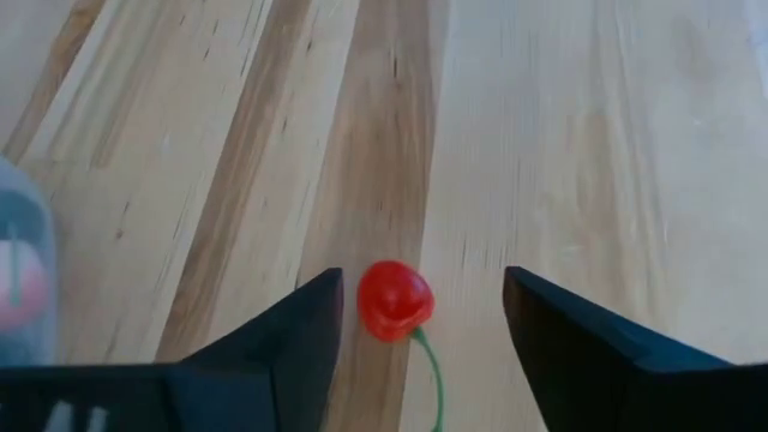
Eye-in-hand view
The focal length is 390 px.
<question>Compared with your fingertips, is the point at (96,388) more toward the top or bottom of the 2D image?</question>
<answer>Bottom.</answer>
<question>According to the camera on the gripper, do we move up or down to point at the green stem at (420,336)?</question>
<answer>Down.</answer>
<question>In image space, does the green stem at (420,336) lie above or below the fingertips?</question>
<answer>Below.</answer>
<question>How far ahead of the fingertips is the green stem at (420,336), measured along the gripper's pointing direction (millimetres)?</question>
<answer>Approximately 14 mm.</answer>
